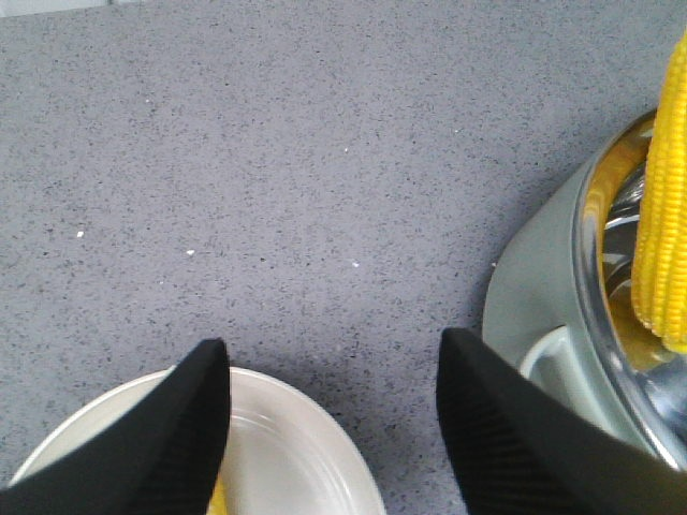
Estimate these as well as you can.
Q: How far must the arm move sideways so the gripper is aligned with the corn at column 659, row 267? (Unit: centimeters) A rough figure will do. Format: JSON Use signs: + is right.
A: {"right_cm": 16}
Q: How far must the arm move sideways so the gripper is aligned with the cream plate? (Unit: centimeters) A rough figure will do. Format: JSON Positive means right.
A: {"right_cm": -2}
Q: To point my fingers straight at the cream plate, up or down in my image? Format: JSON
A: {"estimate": "down"}
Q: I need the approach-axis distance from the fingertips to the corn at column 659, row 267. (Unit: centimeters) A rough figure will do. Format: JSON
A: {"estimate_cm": 13}
